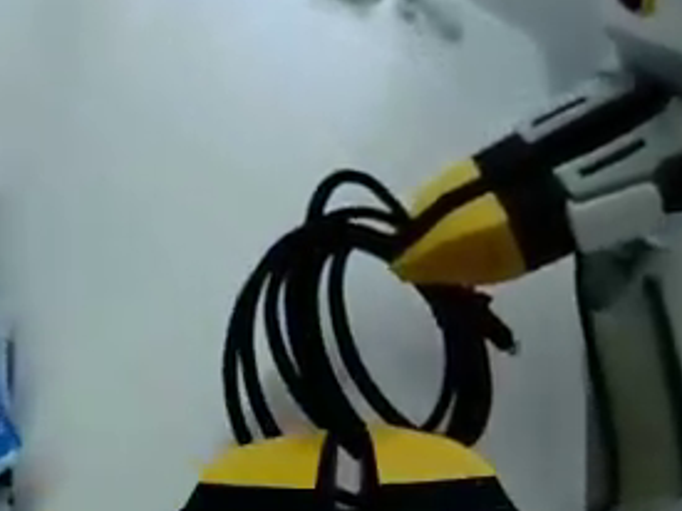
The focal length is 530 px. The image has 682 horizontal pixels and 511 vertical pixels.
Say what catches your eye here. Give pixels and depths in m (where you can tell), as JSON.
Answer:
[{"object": "white table", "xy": [102, 68], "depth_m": 0.312}, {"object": "coiled black cable", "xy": [291, 328]}]

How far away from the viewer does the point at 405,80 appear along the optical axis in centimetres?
52.9

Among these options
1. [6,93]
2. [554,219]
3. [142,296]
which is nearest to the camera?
[554,219]

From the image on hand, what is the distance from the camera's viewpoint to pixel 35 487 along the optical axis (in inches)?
5.08

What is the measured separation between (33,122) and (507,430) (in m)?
0.288

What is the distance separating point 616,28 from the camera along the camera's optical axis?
6.73 inches

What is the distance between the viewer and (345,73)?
47.5 cm

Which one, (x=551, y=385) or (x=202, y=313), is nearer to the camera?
(x=202, y=313)

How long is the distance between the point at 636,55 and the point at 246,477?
19.5 centimetres

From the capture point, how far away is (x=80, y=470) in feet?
0.461

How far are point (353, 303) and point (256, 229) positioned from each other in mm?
61

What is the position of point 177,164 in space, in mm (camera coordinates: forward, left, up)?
(272, 88, 48)

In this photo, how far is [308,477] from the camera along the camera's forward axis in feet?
0.302

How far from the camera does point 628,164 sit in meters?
0.154

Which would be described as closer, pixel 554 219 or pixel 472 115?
pixel 554 219

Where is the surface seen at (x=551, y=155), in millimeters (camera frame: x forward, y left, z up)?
(192, -83, 38)

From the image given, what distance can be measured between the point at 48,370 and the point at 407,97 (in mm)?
420

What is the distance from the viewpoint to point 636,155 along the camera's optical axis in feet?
0.511
